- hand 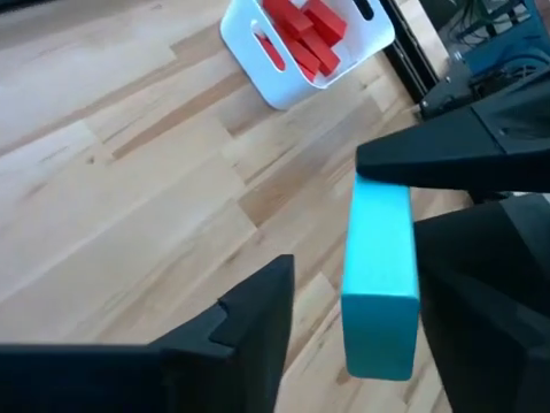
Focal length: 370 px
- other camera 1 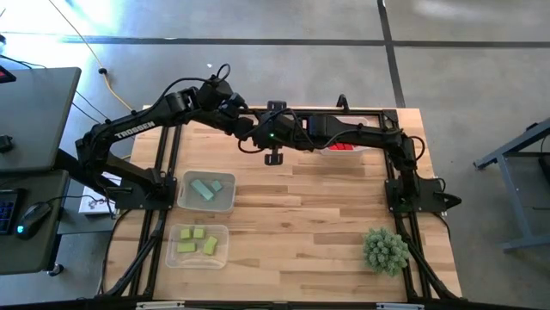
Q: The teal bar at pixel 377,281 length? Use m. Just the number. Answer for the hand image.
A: 0.048
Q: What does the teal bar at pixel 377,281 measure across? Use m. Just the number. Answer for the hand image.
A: 0.015
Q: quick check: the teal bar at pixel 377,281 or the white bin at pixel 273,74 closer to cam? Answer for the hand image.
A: teal bar
